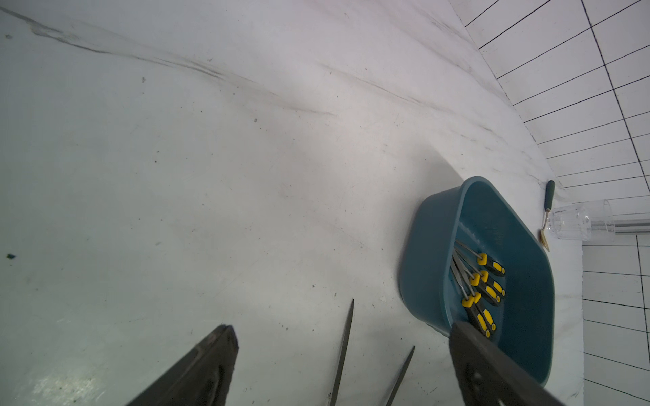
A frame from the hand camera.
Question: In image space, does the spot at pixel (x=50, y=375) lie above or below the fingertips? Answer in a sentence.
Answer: The spot at pixel (x=50, y=375) appears below the fingertips in the camera image.

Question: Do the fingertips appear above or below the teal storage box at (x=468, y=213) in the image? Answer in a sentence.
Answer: In the image, the fingertips are below the teal storage box at (x=468, y=213).

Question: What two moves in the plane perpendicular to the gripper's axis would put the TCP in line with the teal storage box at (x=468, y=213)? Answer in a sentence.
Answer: It's 17.6 centimetres right and 5.9 centimetres down in the gripper's frame.

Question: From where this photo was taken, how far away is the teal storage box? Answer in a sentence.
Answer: The estimated depth of the teal storage box from the camera is 30.1 centimetres.

